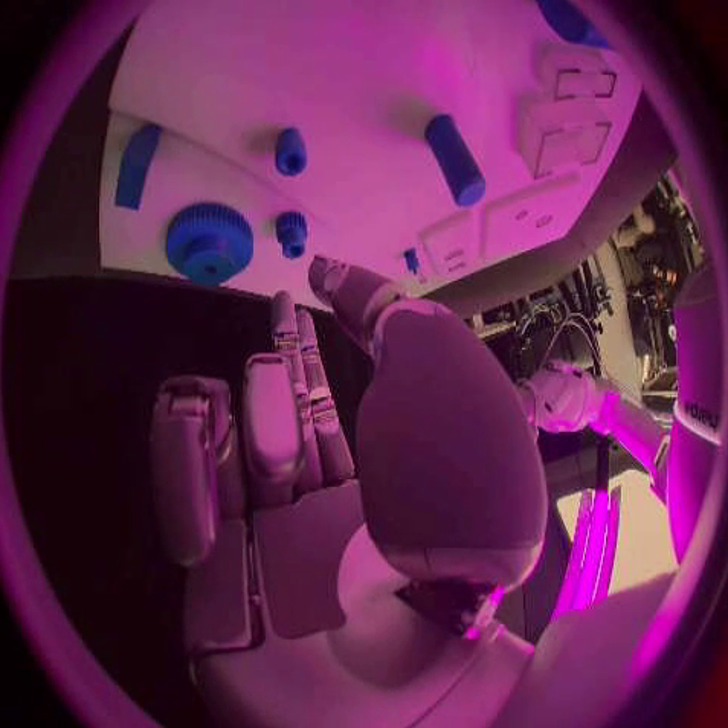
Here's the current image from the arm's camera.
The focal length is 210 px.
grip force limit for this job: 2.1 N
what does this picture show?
a robot hand reaching toward a pale work surface with blue plastic-looking parts on it, under pinkish light.
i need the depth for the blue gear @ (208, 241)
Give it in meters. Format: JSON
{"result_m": 0.092}
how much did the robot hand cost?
can't tell from the photo
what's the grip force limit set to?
the grip force limit is 2.1 N.
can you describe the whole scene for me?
a robot hand with jointed fingers is held near a pale surface that has several blue parts on it, including a toothed wheel and a cylinder. everything has a strong pink-purple tint, and the view is round with dark edges. on the right there's another robot arm and some cluttered equipment in the background.
